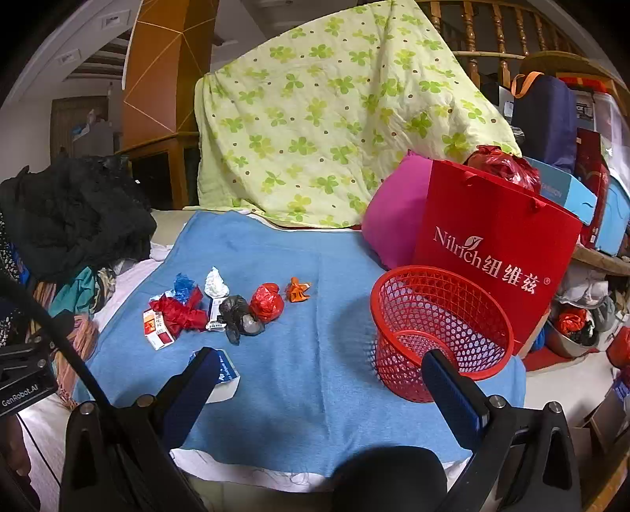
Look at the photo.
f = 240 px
Of the red paper bag @ (492, 252) and the pink cushion @ (394, 221), nearest the camera position is the red paper bag.
The blue box @ (226, 368) lies at roughly 33 cm from the camera.
Ranking the orange scrap @ (297, 290) and the green-flowered quilt @ (335, 118) by depth, the farther comes out as the green-flowered quilt.
The grey-black bag @ (240, 315) has a depth from the camera of 43 cm.
Comparing the red-and-white carton @ (156, 330) and the spot at (383, 265), the smaller distance from the camera belongs to the red-and-white carton @ (156, 330).
Between the spot at (178, 300) and the blue towel @ (327, 378), the one that lies farther from the camera is the spot at (178, 300).
Seen from the camera, the crumpled red wrapper @ (179, 311) lies at a depth of 40 cm.
The spot at (430, 399) appears at a camera distance of 31 cm.
